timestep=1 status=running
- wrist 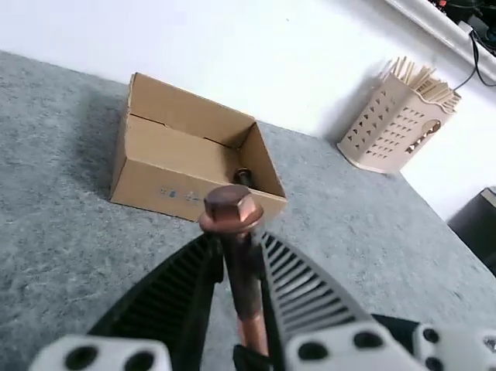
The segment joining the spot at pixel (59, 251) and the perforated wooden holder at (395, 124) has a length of 56 centimeters.
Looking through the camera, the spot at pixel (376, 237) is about 48 centimeters away.
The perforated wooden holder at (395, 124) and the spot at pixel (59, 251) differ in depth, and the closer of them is the spot at pixel (59, 251).
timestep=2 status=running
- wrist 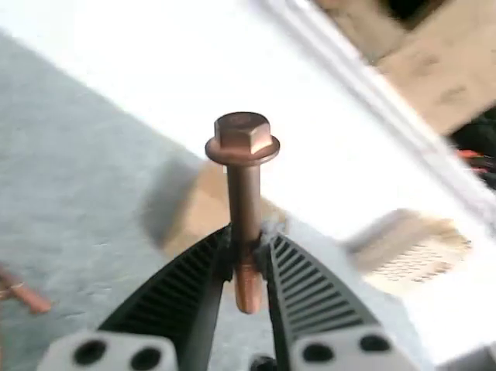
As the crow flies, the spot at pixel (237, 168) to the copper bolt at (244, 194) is 1 centimeter.
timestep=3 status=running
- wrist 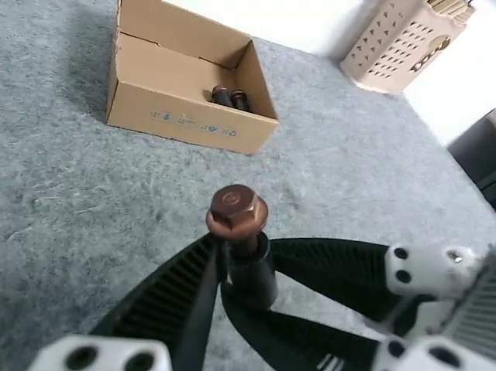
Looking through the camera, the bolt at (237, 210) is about 11 centimeters away.
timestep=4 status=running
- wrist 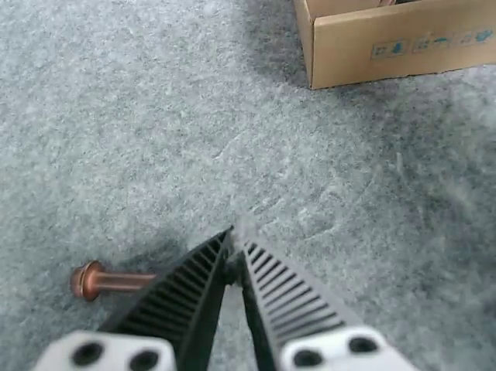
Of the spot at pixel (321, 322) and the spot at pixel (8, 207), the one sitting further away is the spot at pixel (8, 207).
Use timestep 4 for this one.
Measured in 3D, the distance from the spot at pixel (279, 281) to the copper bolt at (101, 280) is 12 centimeters.
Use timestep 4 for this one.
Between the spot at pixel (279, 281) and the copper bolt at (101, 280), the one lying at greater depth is the copper bolt at (101, 280).
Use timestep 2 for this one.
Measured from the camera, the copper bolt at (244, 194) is 11 centimeters away.
